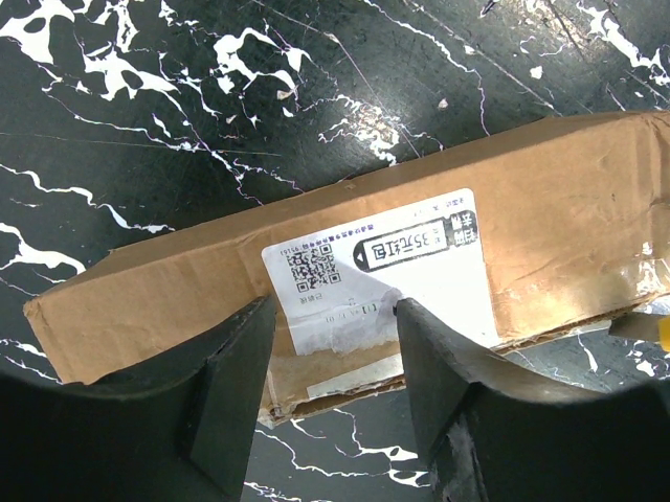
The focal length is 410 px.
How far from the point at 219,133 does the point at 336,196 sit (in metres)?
0.075

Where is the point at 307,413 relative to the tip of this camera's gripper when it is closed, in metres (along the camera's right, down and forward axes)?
(-0.009, 0.042, 0.009)

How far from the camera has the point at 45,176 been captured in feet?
0.626

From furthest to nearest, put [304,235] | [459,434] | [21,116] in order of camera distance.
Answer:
[21,116]
[304,235]
[459,434]

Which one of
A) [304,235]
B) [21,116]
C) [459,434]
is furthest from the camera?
[21,116]

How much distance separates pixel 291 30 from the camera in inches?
7.25

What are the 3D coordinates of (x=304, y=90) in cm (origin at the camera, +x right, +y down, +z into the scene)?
(-1.5, -7.7, 19.2)

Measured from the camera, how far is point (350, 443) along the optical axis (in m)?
0.247

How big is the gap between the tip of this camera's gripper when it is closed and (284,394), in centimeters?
3.9

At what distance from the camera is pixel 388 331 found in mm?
150

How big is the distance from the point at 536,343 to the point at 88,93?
0.219 metres

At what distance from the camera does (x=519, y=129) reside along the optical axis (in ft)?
0.646

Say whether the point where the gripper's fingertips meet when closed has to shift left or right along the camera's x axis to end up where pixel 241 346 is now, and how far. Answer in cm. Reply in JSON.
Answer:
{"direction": "left", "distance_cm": 2.4}

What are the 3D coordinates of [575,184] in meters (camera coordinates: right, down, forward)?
(0.083, -0.024, 0.140)

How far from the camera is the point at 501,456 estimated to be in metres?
0.061

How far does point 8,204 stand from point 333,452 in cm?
21.9

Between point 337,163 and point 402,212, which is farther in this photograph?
point 337,163

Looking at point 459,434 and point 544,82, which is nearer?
point 459,434

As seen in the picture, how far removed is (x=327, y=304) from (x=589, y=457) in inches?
4.19

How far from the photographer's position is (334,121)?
197 mm

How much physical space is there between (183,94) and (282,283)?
0.108 meters

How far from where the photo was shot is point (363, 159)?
0.665 ft

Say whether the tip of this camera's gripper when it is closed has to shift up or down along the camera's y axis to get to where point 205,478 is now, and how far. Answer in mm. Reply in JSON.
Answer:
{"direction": "down", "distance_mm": 27}

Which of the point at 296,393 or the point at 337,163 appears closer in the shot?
the point at 296,393

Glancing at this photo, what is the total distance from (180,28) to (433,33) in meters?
0.116

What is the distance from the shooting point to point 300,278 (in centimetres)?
14.3

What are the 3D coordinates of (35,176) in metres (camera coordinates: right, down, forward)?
(-0.142, -0.037, 0.190)
